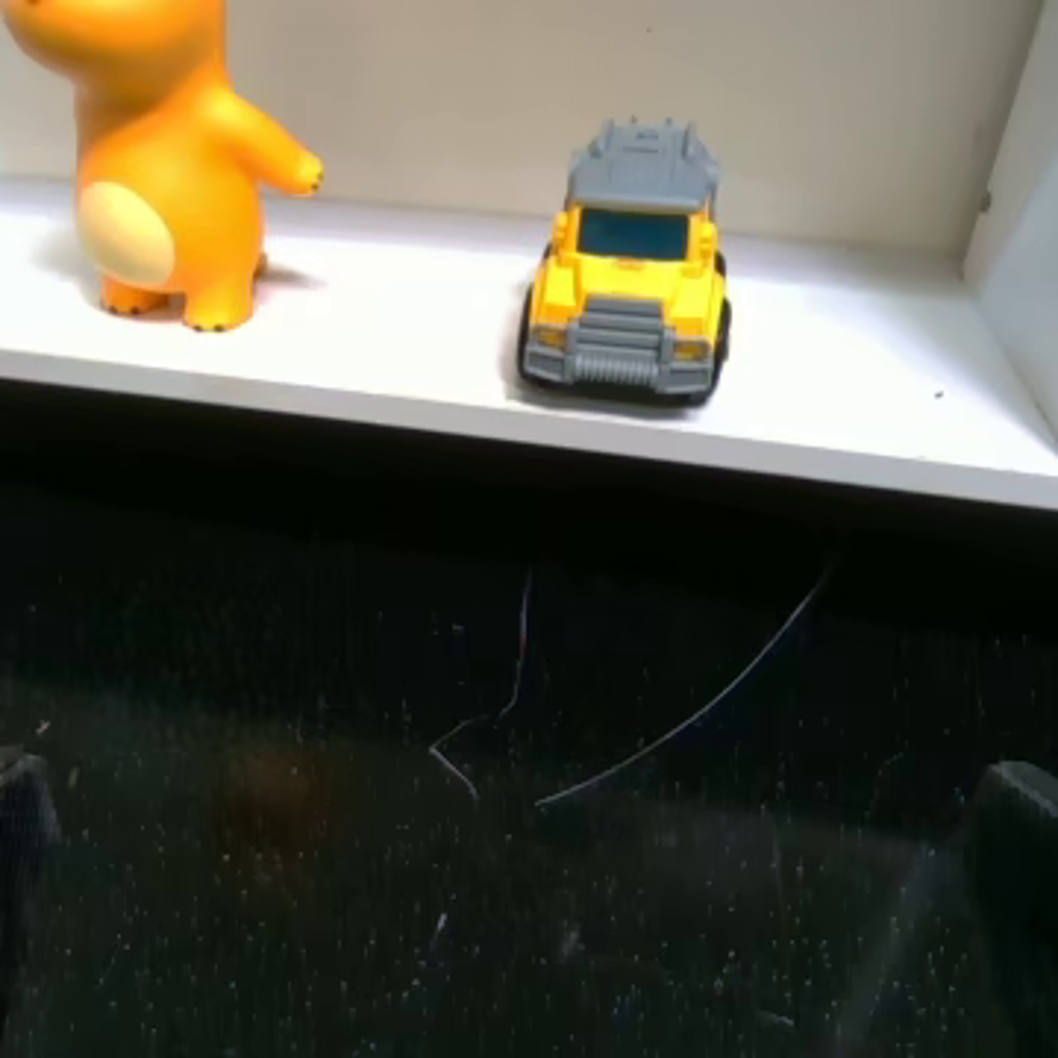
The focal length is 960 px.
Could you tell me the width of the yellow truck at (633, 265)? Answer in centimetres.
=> 5.2
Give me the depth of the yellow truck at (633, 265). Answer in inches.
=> 10.6
